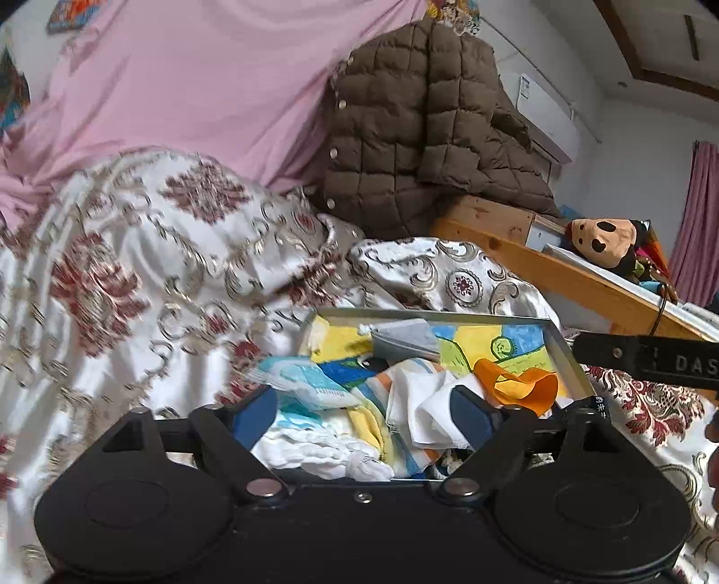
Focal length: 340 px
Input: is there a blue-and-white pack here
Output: Yep.
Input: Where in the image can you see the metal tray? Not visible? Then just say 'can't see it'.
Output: 431,313
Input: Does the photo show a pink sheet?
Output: Yep.
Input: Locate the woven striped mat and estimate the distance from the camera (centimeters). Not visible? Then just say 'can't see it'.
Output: can't see it
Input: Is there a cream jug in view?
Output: Nope.
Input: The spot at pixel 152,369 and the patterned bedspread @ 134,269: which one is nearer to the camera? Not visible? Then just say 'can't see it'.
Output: spot at pixel 152,369
